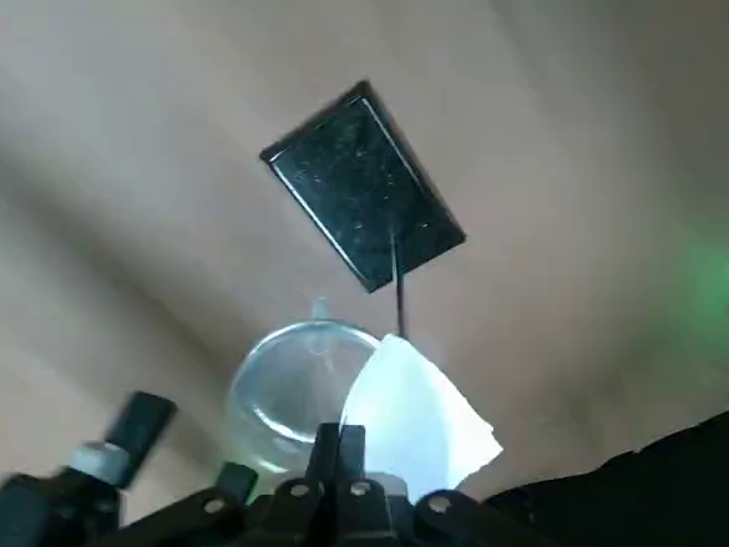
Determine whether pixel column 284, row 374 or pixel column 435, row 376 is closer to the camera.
pixel column 435, row 376

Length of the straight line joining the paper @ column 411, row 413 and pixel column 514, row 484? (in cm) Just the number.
73

